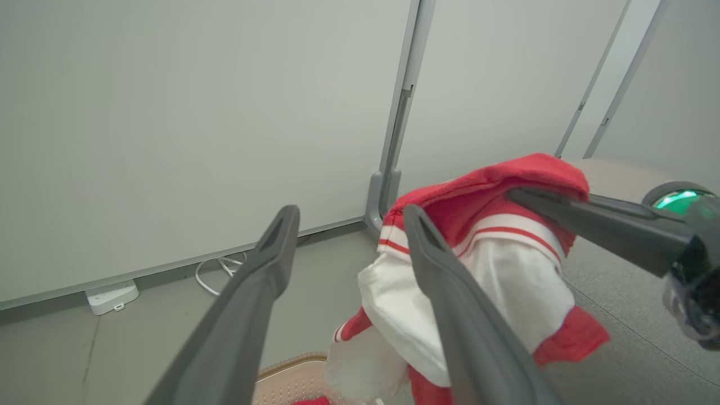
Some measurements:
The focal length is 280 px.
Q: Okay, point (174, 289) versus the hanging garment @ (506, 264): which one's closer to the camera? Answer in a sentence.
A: The closer one is the hanging garment @ (506, 264).
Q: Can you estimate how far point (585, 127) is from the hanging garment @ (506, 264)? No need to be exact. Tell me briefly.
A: 154 centimetres
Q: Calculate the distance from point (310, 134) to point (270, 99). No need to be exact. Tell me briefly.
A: Roughly 12 centimetres.
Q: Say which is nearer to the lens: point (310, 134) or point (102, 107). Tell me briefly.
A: Point (102, 107), it seems.
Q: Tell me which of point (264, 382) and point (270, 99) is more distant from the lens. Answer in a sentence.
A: Point (270, 99) lies farther out.
